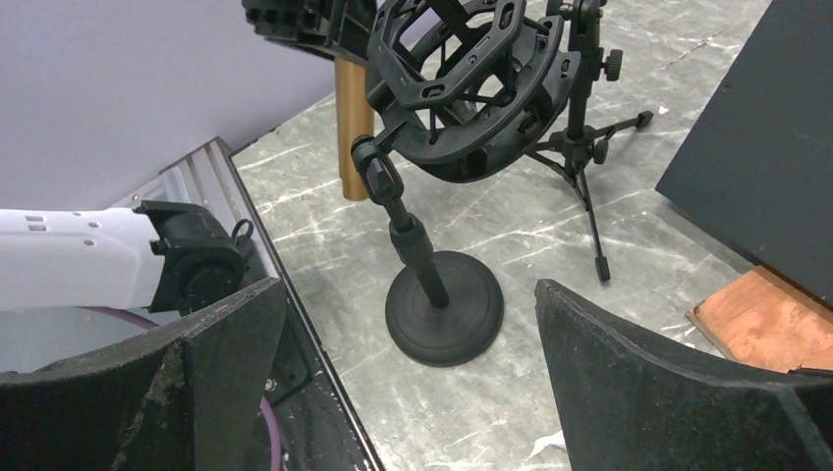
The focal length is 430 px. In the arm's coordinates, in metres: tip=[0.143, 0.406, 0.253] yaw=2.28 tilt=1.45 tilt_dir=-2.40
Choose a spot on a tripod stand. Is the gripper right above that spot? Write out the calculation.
Tripod stand: pixel (580, 142)
Spot straight below the gripper: (491, 415)
Error right in the picture ≈ 0.104 m
Error up in the picture ≈ 0.206 m
Picture right, in the arm's axes = (cos(yaw), sin(yaw)) = (cos(2.28), sin(2.28)) = (-0.651, 0.759)
Picture up, in the arm's axes = (-sin(yaw), cos(yaw)) = (-0.759, -0.651)
Move = error right × picture right + error up × picture up = 0.104 × (-0.651, 0.759) + 0.206 × (-0.759, -0.651) = (-0.224, -0.055) m
Target = tip + move = (0.143, 0.406) + (-0.224, -0.055) = (-0.081, 0.351) m
Length of the move = √((-0.224)² + (-0.055)²) = 0.231 m
Lined up (within 0.02 m)? 0.231 ≥ 0.02, so no
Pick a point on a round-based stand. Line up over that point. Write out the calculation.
Round-based stand: pixel (443, 336)
Spot straight below the gripper: (491, 415)
Error right in the picture ≈ -0.035 m
Error up in the picture ≈ 0.064 m
Picture right, in the arm's axes = (cos(yaw), sin(yaw)) = (cos(2.28), sin(2.28)) = (-0.651, 0.759)
Picture up, in the arm's axes = (-sin(yaw), cos(yaw)) = (-0.759, -0.651)
Move = error right × picture right + error up × picture up = -0.035 × (-0.651, 0.759) + 0.064 × (-0.759, -0.651) = (-0.026, -0.068) m
Target = tip + move = (0.143, 0.406) + (-0.026, -0.068) = (0.117, 0.338) m
Length of the move = √((-0.026)² + (-0.068)²) = 0.073 m
Lined up already (within 0.02 m)? 0.073 ≥ 0.02, so no
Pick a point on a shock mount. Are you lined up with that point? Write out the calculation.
Shock mount: pixel (484, 130)
Spot straight below the gripper: (491, 415)
Error right in the picture ≈ 0.033 m
Error up in the picture ≈ 0.059 m
Picture right, in the arm's axes = (cos(yaw), sin(yaw)) = (cos(2.28), sin(2.28)) = (-0.651, 0.759)
Picture up, in the arm's axes = (-sin(yaw), cos(yaw)) = (-0.759, -0.651)
Move = error right × picture right + error up × picture up = 0.033 × (-0.651, 0.759) + 0.059 × (-0.759, -0.651) = (-0.066, -0.013) m
Target = tip + move = (0.143, 0.406) + (-0.066, -0.013) = (0.077, 0.393) m
Length of the move = √((-0.066)² + (-0.013)²) = 0.067 m
Lined up (within 0.02 m)? 0.067 ≥ 0.02, so no
